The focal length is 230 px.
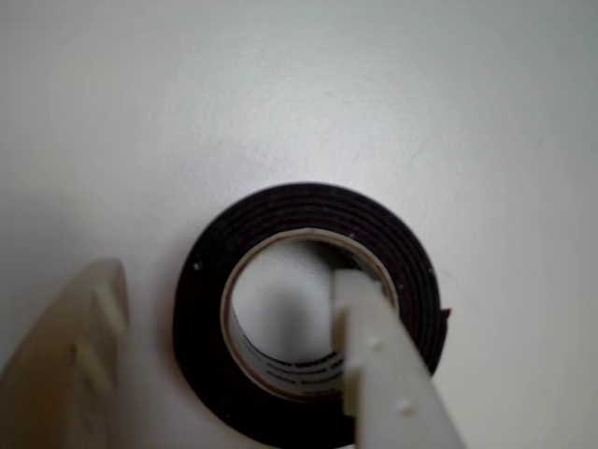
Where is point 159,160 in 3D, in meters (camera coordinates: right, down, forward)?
(-0.080, -0.038, 0.139)

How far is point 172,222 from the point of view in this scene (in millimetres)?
140

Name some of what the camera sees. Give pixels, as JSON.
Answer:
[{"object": "roll", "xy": [308, 210]}]

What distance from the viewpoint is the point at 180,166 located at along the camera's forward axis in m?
0.14

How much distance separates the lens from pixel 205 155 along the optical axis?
0.463ft

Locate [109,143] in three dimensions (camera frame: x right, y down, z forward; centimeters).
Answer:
(-10.8, -4.8, 13.6)

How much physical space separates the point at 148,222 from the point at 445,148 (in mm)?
198

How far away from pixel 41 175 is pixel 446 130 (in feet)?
0.84

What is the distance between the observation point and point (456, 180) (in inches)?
6.16

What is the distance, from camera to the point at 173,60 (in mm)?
139

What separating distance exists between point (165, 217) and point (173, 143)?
1.77 inches

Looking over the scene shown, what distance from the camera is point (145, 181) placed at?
0.14 m

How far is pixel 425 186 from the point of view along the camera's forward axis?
155mm

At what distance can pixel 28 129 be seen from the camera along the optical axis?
0.433ft

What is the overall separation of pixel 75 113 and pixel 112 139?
0.086ft
